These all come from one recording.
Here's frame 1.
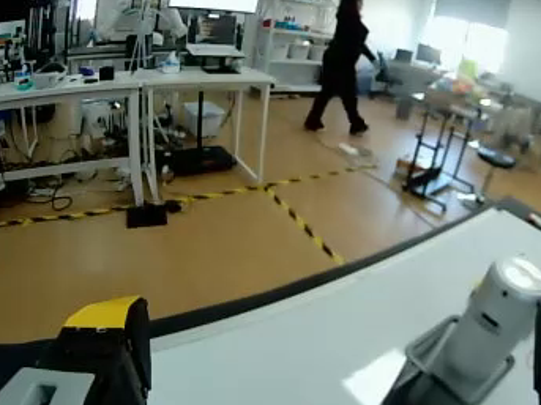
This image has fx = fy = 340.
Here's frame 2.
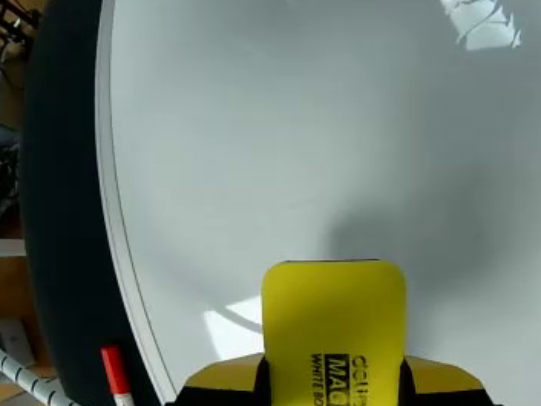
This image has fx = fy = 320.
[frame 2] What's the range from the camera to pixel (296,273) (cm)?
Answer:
9.8 centimeters.
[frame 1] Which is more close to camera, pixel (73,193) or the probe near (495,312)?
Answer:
The probe near (495,312).
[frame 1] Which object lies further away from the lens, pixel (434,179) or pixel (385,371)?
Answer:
Pixel (434,179).
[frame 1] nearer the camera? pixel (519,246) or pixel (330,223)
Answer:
Pixel (519,246).
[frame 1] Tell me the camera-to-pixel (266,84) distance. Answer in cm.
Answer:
186.3 centimeters.
